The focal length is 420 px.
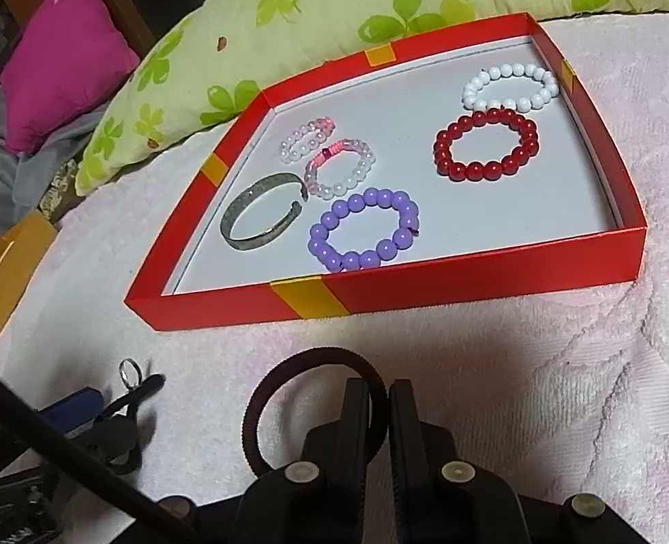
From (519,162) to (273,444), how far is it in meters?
0.18

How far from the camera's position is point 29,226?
0.55 metres

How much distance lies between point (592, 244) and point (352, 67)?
0.30 m

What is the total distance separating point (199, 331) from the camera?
235 mm

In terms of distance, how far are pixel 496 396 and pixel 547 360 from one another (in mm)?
23

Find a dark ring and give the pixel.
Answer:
(284,401)

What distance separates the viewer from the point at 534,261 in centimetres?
13.9

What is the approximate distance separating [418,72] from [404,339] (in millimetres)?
254

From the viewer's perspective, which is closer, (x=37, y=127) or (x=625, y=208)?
(x=625, y=208)

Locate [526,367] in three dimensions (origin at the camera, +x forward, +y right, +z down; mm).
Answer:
(137, 69, 34)

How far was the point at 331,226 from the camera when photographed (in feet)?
0.74

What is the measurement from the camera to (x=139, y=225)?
0.40m

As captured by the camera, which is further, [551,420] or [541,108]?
[541,108]

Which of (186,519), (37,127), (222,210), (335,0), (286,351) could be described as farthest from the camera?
(37,127)

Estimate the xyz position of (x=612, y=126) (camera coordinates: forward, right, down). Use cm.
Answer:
(20.1, 16.5, -8.9)

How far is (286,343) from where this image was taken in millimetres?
197

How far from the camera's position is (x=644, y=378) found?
0.11m

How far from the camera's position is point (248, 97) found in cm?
45.2
